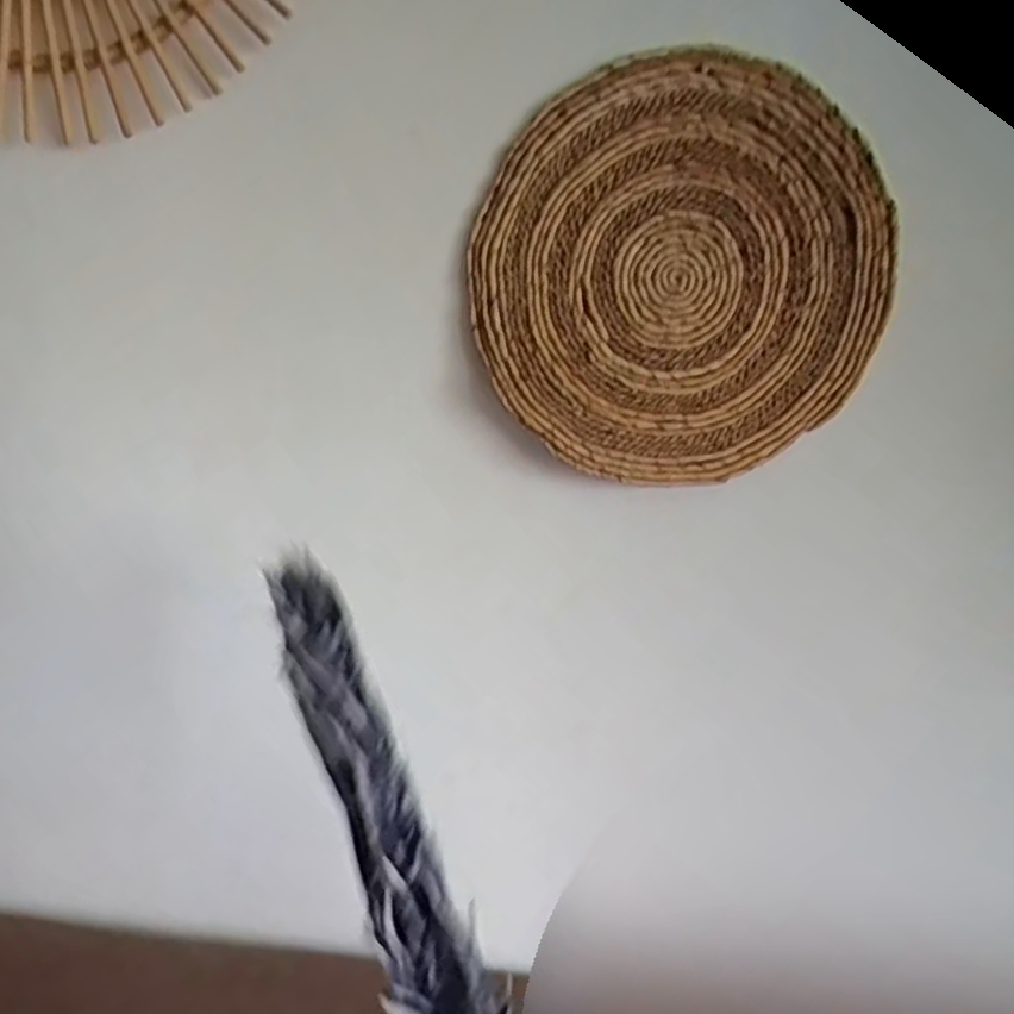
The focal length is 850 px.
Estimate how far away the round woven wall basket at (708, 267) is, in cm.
77.1
